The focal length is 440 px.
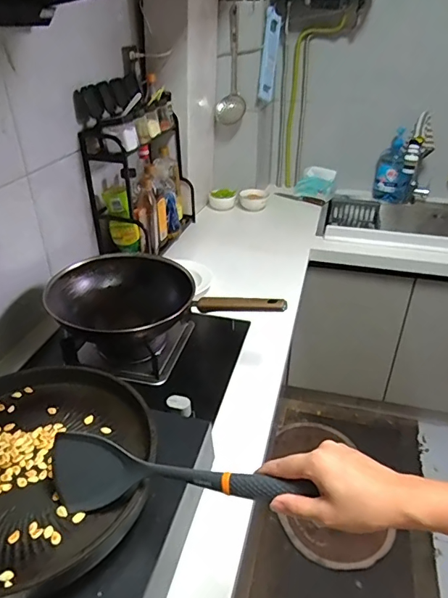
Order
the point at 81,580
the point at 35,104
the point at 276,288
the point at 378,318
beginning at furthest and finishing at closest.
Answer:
the point at 378,318
the point at 276,288
the point at 35,104
the point at 81,580

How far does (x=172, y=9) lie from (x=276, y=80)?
49.5cm

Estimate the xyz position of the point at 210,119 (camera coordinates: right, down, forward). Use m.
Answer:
(-0.046, -0.616, 1.523)

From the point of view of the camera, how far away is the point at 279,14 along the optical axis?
1.409 meters

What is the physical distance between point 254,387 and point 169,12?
40.71 inches

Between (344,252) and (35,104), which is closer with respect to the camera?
(35,104)

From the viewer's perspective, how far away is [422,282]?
143.0 cm

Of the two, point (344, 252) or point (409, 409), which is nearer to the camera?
point (344, 252)

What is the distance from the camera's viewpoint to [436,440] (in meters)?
1.688

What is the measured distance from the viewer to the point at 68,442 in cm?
52.7

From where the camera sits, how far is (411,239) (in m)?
1.379

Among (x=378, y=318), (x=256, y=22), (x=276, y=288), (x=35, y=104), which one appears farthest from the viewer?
(x=378, y=318)

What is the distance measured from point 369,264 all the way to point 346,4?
32.30 inches

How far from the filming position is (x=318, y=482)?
1.302ft

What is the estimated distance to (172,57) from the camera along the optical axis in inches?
50.85

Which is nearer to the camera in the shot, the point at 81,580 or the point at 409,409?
the point at 81,580

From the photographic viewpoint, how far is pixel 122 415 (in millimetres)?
665

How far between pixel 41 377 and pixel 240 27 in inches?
48.45

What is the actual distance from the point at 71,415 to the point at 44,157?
0.620 metres

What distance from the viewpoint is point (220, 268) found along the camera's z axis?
141.0 cm

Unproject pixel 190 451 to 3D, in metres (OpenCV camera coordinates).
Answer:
(-0.054, 0.243, 0.706)

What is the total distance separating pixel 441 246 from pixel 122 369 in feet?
3.354

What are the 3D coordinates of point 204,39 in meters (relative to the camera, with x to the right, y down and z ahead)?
(-0.061, -0.797, 1.366)
